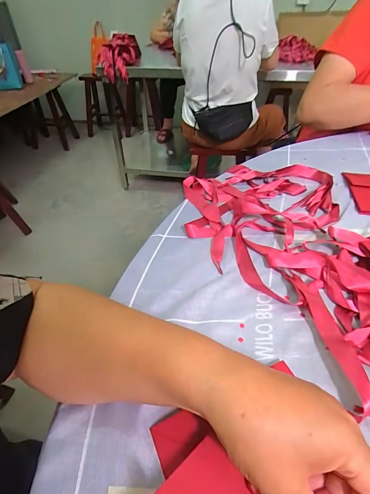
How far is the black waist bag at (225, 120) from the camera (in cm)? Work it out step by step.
Edges: (195, 123), (252, 118)
True size ≈ 26.0 cm
Apparent size = sqrt((252 - 195)^2 + (123 - 118)^2) = 57 px
Focal length ≈ 280 px
Distance = focal length * true size / apparent size = 280 * 26.0 / 57 = 127.7 cm
